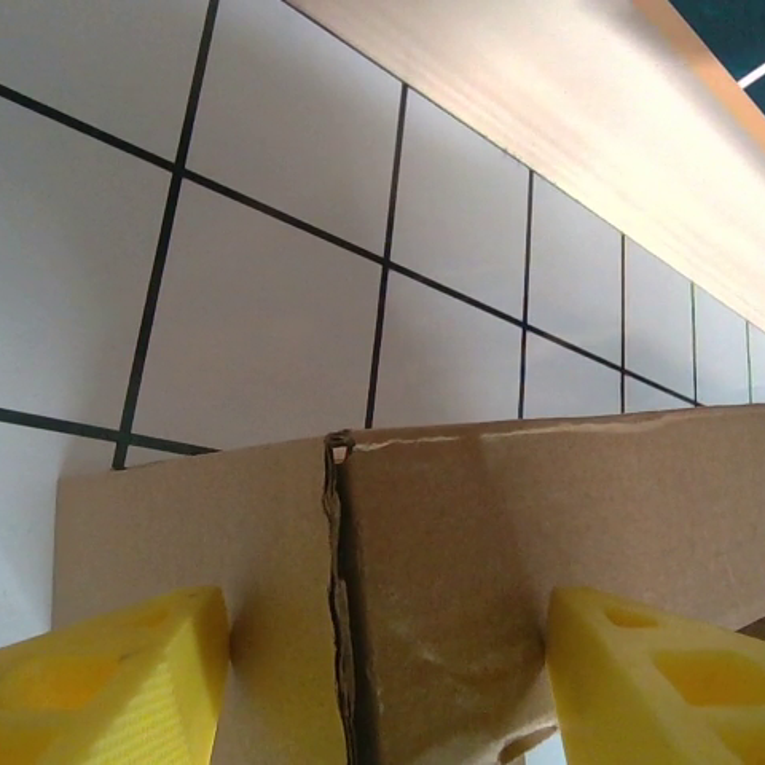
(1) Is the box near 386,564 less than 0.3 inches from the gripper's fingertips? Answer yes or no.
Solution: No.
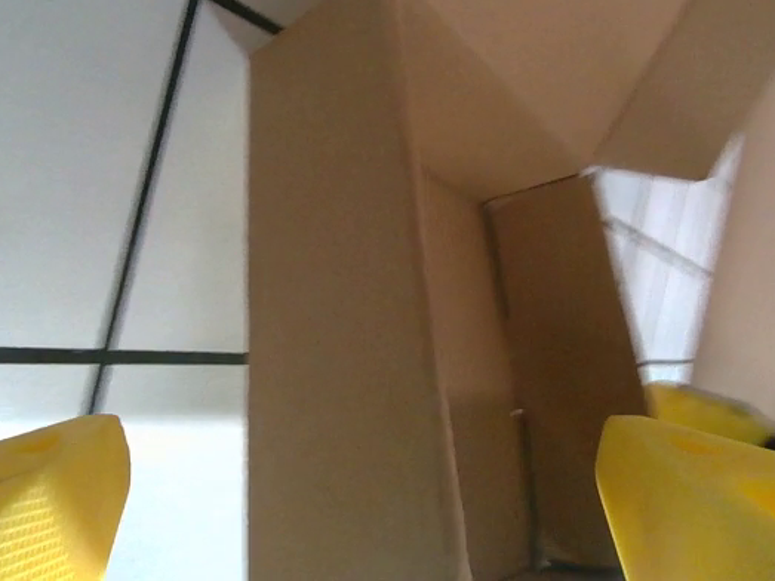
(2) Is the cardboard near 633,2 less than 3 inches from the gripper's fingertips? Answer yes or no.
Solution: No.
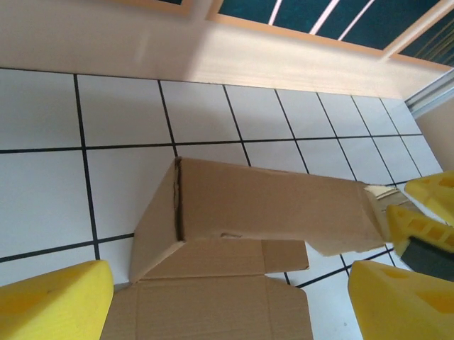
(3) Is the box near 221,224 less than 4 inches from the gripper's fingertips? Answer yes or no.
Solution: Yes.
